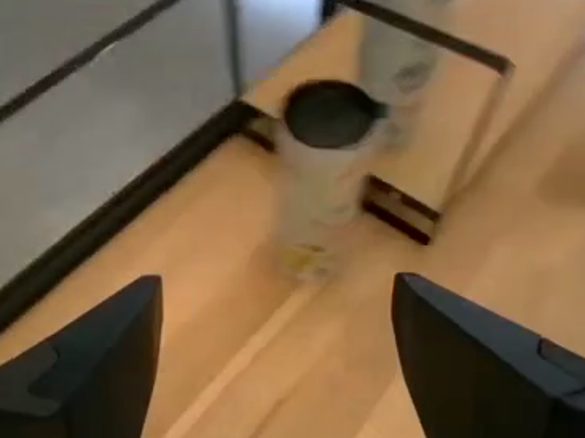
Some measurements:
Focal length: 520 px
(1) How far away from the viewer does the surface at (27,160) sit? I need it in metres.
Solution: 1.57 m
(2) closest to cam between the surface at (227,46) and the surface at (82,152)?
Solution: the surface at (82,152)
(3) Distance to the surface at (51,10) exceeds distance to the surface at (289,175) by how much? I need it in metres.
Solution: 1.75 m
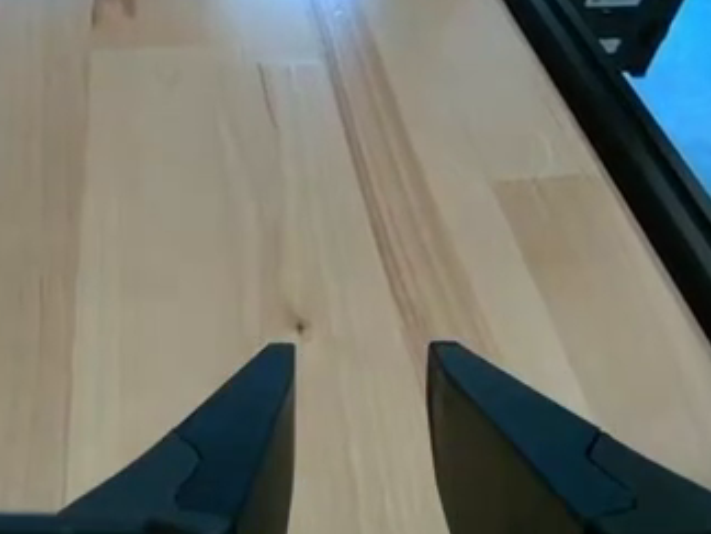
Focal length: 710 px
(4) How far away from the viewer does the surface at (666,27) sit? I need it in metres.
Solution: 0.57 m
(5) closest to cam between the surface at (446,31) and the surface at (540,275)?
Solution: the surface at (540,275)
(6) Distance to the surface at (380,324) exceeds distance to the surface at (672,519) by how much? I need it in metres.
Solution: 0.15 m
